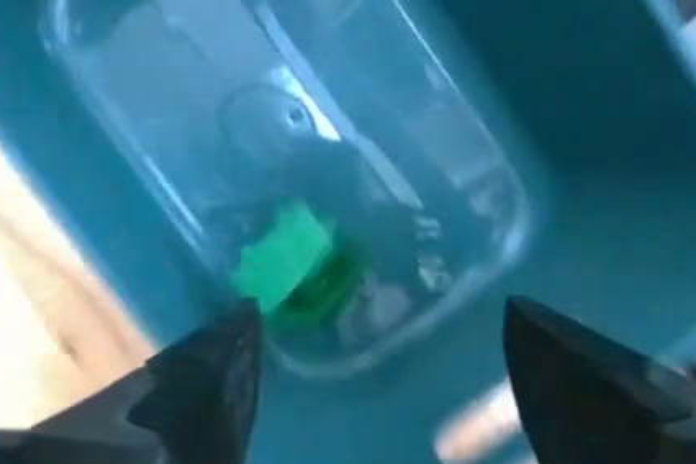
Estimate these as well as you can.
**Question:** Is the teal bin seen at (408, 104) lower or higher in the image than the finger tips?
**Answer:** Higher

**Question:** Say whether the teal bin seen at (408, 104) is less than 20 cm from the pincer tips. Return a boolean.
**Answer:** True

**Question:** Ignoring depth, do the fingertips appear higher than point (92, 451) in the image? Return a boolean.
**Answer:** True

